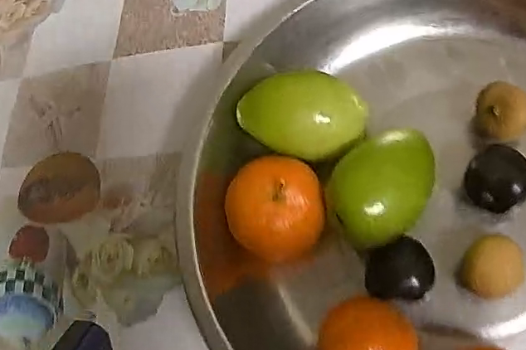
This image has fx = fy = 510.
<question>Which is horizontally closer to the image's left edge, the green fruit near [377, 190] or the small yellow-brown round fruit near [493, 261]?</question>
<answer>the green fruit</answer>
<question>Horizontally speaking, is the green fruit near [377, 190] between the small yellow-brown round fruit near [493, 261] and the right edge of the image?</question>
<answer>no</answer>
